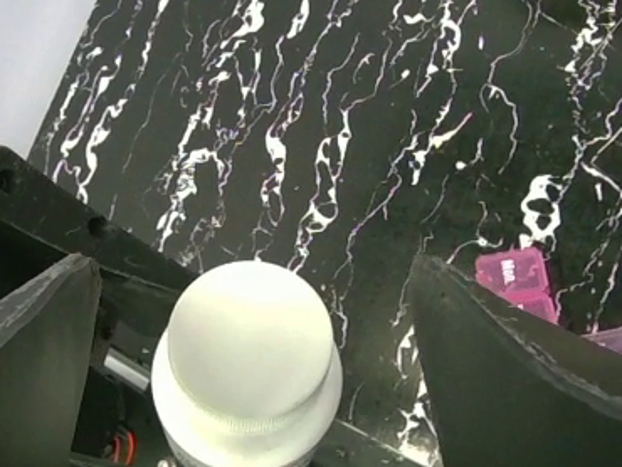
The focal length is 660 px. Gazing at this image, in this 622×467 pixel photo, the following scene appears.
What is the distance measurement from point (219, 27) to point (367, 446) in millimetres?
395

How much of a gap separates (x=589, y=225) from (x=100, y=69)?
50.9 cm

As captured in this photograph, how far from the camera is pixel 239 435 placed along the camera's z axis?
0.521 ft

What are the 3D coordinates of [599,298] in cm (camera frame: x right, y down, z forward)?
(17.1, 3.8, 40.7)

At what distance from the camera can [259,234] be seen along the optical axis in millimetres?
534

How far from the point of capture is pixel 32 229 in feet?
0.631

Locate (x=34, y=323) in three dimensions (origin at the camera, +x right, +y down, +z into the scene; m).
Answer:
(-0.043, 0.014, 0.101)

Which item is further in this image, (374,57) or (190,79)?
(190,79)

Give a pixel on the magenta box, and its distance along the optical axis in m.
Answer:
(516, 276), 0.410 m

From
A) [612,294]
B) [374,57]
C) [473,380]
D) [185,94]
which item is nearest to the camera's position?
[473,380]

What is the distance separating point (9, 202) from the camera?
0.620ft

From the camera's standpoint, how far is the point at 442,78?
1.611 feet

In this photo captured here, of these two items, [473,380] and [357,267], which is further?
[357,267]

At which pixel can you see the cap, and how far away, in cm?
(247, 355), 15.4 cm

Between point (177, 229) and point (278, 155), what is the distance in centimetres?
11.4

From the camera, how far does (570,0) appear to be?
459mm

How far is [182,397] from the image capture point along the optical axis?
0.531 ft

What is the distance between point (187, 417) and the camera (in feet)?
0.535

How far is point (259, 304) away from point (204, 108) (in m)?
0.466
